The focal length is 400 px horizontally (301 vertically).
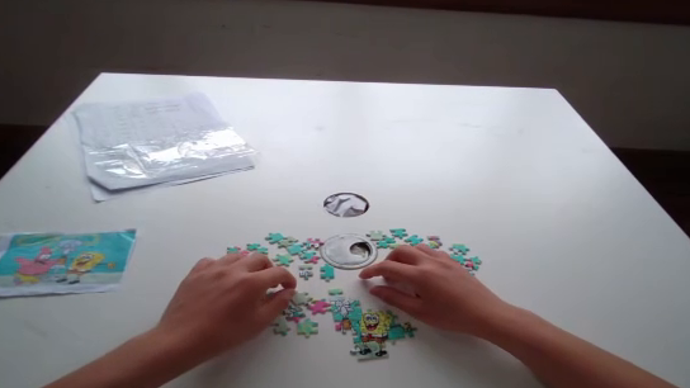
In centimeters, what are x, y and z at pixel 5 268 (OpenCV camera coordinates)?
(-37.3, 11.3, 43.6)

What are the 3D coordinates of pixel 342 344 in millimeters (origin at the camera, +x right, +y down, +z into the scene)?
(-2, 195, 356)

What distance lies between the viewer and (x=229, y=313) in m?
0.310

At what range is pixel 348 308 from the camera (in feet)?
1.283

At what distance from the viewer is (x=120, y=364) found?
0.267 metres

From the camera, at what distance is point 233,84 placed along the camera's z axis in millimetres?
837

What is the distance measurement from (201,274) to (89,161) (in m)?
0.375

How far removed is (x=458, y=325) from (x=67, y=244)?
0.453 m

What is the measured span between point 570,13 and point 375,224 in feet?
4.990

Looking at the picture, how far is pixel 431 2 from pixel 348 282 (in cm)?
141.9

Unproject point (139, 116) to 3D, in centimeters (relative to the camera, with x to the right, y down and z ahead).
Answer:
(-34.1, -16.0, 71.5)

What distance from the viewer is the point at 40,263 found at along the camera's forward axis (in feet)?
1.452

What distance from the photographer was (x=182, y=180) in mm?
571

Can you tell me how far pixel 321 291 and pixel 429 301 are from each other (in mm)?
124

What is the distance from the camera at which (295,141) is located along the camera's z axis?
66.4cm

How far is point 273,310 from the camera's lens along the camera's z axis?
347 millimetres

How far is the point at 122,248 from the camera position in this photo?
0.462m

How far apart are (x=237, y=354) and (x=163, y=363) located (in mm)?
85
